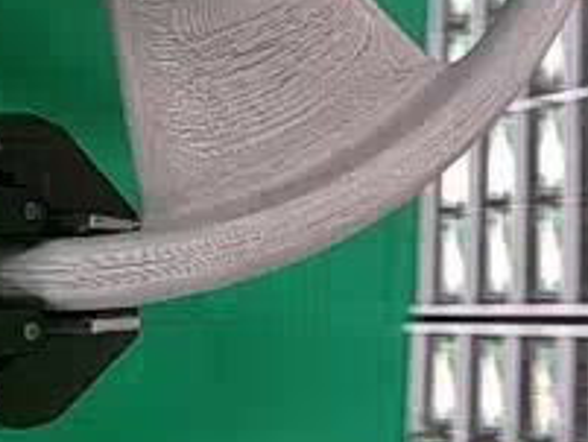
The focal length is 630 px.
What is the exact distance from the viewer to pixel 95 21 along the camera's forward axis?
379 millimetres

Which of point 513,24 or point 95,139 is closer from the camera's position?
point 513,24

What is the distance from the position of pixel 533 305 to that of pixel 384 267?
12.2cm

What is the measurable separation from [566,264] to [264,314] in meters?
0.215

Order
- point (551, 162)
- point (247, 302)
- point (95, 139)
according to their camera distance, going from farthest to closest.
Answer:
point (551, 162), point (247, 302), point (95, 139)

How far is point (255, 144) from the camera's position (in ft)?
0.496

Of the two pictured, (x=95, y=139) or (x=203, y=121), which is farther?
(x=95, y=139)

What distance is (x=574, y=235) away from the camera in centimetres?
42.6

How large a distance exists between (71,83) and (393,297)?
275 mm

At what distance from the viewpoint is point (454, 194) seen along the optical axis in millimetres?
508

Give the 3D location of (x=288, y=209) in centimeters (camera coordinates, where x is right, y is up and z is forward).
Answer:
(-0.1, 0.2, 13.2)

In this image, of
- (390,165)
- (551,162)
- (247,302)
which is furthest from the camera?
(551,162)

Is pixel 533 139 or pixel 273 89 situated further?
pixel 533 139

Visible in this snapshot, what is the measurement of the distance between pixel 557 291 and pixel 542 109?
0.459ft

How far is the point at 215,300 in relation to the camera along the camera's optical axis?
409mm

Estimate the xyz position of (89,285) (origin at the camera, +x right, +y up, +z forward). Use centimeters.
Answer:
(-3.7, -1.2, 12.4)

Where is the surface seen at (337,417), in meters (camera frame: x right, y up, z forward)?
(0.032, -0.143, 0.453)

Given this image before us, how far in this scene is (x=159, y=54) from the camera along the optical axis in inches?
5.83

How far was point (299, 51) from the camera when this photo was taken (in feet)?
0.506

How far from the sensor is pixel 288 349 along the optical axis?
1.425 feet

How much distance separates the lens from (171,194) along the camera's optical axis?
0.486 ft

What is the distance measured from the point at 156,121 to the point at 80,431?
254 mm

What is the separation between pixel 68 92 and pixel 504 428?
0.353 m
